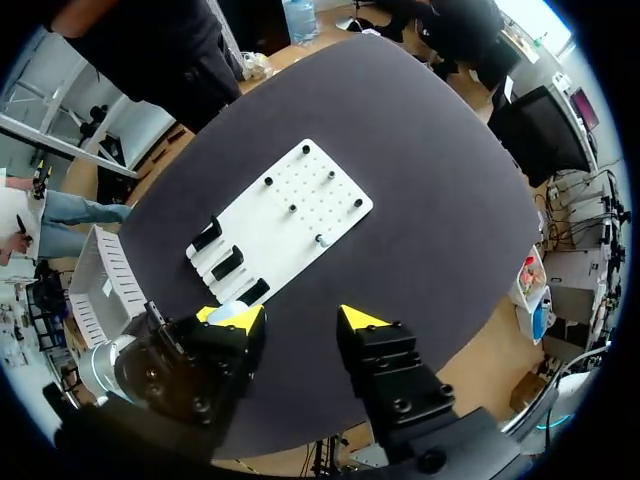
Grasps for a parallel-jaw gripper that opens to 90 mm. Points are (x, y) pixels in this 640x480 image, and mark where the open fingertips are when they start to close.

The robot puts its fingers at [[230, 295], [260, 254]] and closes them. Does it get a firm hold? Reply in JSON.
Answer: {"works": false, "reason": "slips"}

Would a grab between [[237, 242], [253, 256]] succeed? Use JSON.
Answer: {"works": true}

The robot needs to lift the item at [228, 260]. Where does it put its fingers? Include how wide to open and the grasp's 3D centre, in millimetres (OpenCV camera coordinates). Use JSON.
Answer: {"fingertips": [[224, 253], [240, 273]], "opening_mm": 43, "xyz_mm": [-119, 48, 320]}

